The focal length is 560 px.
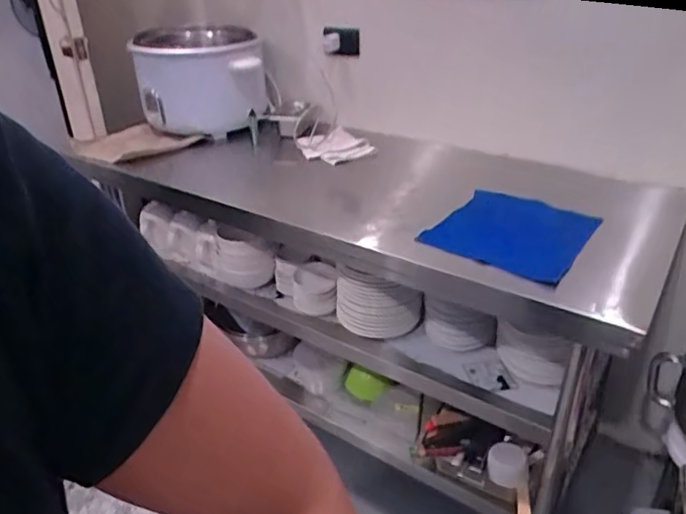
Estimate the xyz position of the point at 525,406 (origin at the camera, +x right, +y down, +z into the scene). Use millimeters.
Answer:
(365, 298, 1117)

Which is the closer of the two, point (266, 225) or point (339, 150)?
point (266, 225)

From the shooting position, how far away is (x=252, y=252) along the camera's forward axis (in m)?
1.52

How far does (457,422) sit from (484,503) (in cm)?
19.7

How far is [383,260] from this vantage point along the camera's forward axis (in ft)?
3.45

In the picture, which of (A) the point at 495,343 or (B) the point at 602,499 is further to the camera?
(B) the point at 602,499

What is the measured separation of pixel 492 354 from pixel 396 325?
22.3 cm

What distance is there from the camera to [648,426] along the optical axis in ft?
5.22

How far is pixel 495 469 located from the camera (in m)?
1.19

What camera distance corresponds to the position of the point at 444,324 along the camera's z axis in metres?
1.28

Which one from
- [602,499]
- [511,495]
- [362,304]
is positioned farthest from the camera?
[602,499]

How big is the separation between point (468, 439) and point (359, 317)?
14.43 inches

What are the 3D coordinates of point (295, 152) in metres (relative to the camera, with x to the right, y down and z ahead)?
(-0.145, -0.316, 1.700)

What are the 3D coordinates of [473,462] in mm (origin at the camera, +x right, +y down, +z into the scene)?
(283, 444, 1208)

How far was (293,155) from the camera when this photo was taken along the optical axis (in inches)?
67.44

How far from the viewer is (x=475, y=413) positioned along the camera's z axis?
3.877 ft

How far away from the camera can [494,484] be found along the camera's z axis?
118.0cm

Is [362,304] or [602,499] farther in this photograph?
[602,499]

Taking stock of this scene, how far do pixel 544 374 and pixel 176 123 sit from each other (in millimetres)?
1242

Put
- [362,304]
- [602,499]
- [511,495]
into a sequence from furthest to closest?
[602,499] → [362,304] → [511,495]

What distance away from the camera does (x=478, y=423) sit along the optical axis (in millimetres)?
1246

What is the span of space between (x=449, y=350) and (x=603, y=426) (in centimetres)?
63.3

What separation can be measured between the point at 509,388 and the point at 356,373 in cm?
49.0
